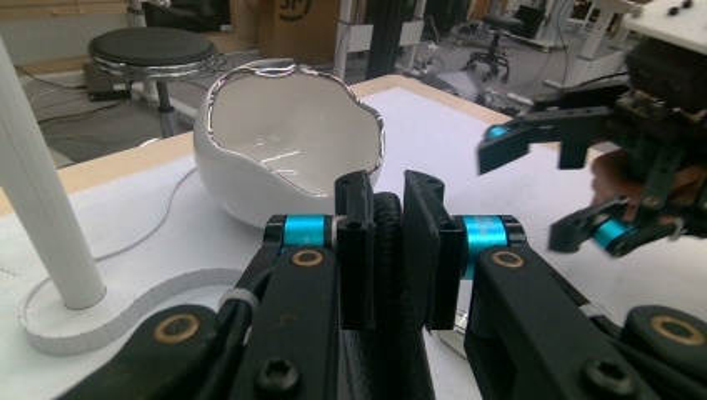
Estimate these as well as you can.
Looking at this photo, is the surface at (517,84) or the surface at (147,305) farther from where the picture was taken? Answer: The surface at (517,84)
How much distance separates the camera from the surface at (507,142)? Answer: 240 millimeters
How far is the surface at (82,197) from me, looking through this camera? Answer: 291 millimeters
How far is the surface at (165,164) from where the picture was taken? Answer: 344 millimeters
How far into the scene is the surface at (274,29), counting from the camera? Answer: 2396 millimeters
